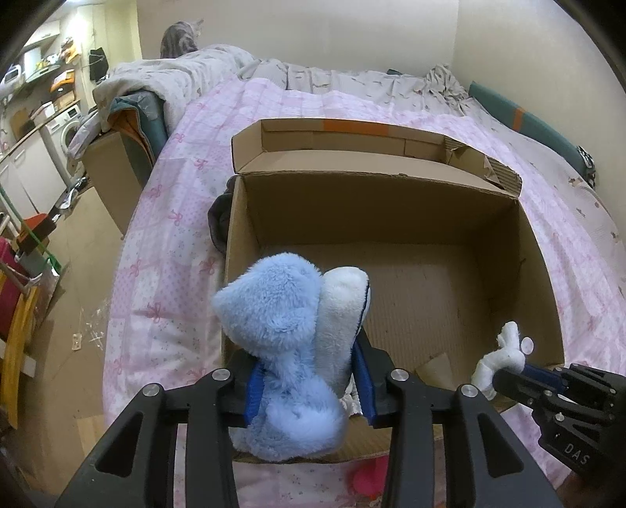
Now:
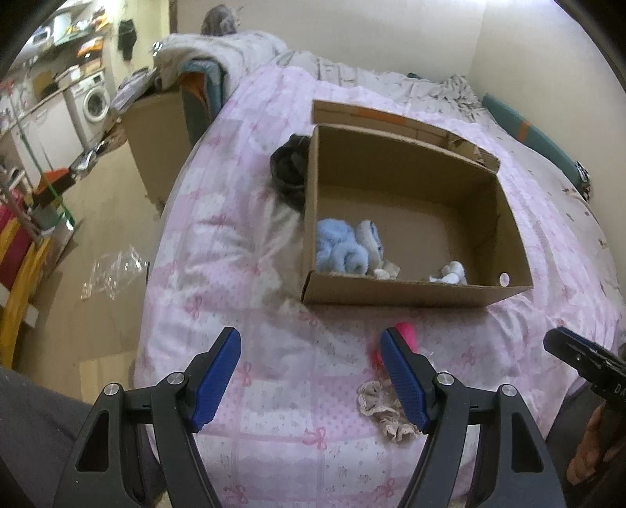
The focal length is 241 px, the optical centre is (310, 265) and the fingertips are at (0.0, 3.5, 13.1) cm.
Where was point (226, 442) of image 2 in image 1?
out of view
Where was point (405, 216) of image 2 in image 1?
[398, 273]
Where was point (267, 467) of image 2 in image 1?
out of view
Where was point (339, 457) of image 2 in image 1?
out of view
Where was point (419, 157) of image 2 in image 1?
[408, 192]
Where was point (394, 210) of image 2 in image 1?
[381, 269]
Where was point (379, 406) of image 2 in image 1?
out of view
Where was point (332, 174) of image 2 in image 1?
[285, 232]
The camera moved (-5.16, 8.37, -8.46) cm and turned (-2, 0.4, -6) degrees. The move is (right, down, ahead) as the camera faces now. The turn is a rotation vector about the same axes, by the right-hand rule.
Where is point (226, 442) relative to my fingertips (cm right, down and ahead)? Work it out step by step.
Match in image 1: out of view, so can't triangulate
Estimated depth ~ 15.1 cm
Right of the camera ~ -6.9 cm
Down from the camera ~ 14.7 cm
Offset = (right, down, depth) - fingertips = (-6.9, 14.7, 15.1) - (0.0, 3.5, 13.1) = (-6.9, 11.2, 2.0) cm
Would the fingertips close on that exact spot? no
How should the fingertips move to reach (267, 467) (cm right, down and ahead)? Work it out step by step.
Match in image 1: out of view, so can't triangulate
Estimated depth ~ 14.1 cm
Right of the camera ~ -3.4 cm
Down from the camera ~ 16.3 cm
Offset = (right, down, depth) - fingertips = (-3.4, 16.3, 14.1) - (0.0, 3.5, 13.1) = (-3.4, 12.8, 1.0) cm
Would the fingertips close on that exact spot? no
